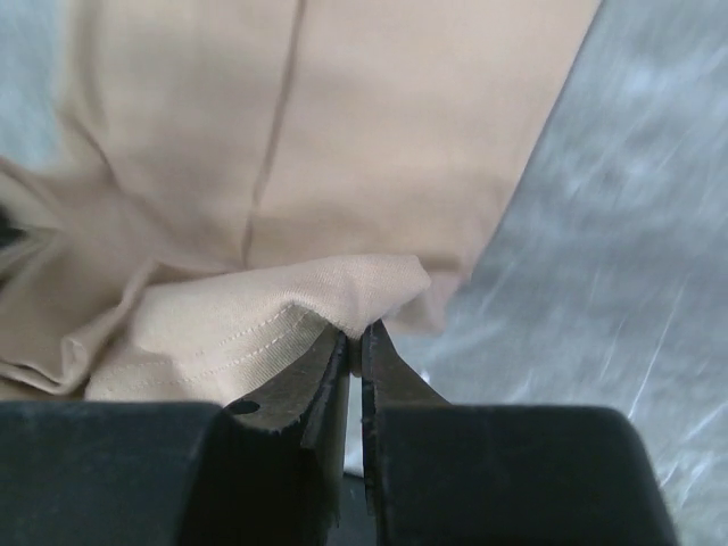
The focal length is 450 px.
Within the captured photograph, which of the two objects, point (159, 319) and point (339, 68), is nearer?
point (159, 319)

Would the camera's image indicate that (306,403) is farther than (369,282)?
No

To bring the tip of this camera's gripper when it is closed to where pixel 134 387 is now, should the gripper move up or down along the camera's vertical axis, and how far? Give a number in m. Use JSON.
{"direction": "down", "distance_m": 0.023}

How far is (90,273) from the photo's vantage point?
16.7cm

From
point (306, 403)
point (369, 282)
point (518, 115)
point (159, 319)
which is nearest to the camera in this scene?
point (306, 403)

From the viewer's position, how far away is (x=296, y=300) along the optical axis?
12.7cm

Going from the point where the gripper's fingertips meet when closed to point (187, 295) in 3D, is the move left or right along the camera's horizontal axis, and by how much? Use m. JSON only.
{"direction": "left", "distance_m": 0.058}

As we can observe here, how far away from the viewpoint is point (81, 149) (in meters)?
0.227

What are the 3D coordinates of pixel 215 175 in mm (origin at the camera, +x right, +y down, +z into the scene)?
(-80, -48, 225)

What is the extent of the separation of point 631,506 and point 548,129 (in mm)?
204

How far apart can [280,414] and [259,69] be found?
0.606 ft

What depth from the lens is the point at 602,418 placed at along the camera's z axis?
0.108 ft

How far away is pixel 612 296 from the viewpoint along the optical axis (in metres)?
0.226

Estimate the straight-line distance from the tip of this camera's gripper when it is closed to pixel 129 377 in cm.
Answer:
8.3

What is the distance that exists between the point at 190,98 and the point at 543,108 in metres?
0.167

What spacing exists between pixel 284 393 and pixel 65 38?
227 millimetres

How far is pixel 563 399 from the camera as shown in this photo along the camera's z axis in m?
0.246

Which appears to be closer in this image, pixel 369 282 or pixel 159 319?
pixel 369 282

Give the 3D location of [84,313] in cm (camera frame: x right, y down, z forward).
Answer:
(-10.7, 1.6, 16.4)

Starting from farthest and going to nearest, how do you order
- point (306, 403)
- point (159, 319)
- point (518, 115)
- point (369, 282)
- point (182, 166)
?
point (182, 166), point (518, 115), point (159, 319), point (369, 282), point (306, 403)

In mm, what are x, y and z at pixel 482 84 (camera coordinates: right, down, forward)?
(50, -84, 202)

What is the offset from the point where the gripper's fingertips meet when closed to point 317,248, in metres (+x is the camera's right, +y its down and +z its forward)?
(-0.023, -0.030, 0.083)

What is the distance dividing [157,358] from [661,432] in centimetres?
26.0

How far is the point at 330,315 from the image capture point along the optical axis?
124 millimetres

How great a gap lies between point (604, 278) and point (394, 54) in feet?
0.490

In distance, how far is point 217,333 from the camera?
14.2 cm

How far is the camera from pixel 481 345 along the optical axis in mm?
240
